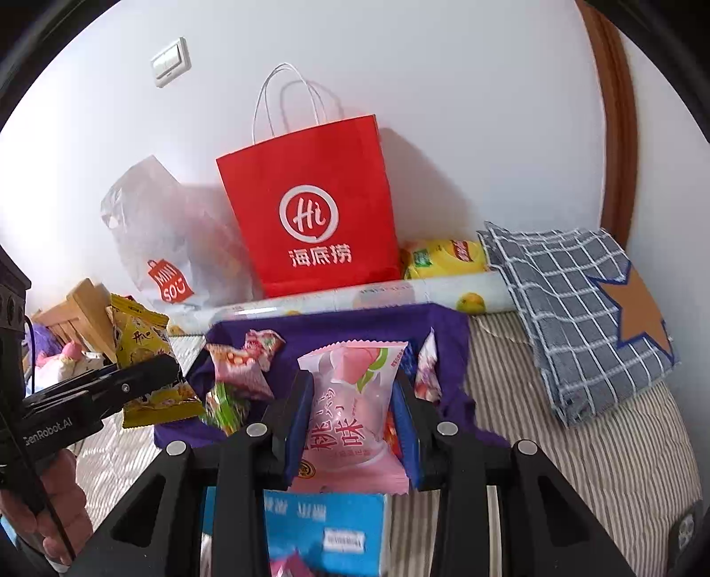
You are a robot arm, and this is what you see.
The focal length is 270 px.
the depth at the spot at (162, 401)?
Approximately 13.3 centimeters

What's the straight distance from the spot at (274, 347) over to the spot at (162, 401)?
Approximately 22.9 centimeters

how far away is the spot at (424, 98) from the camera in this shot
Approximately 31.5 centimeters

How much distance separates the camera from the spot at (444, 263)?
Approximately 39.9 centimeters

I need to know which of the spot at (479, 389) and the spot at (274, 347) is farther from the camera.
The spot at (274, 347)

